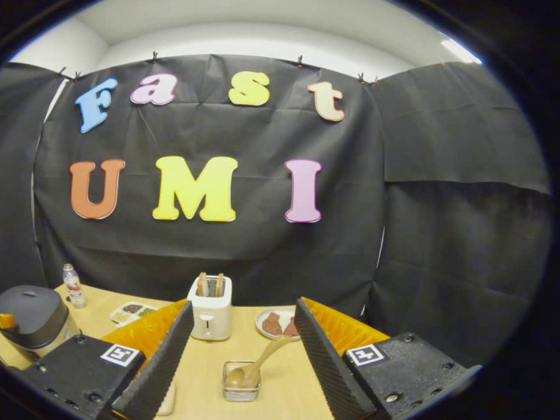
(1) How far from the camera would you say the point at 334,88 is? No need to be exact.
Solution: 104cm
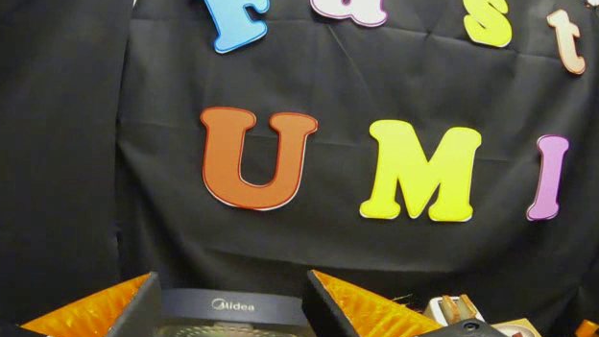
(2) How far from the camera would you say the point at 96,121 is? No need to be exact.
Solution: 68cm
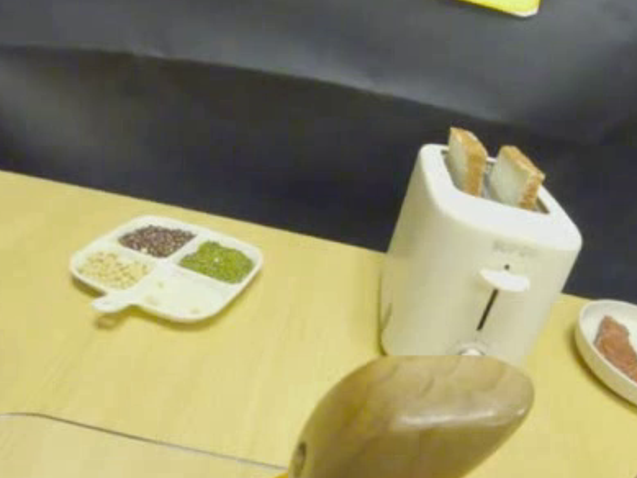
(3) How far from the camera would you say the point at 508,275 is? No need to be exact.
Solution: 36cm
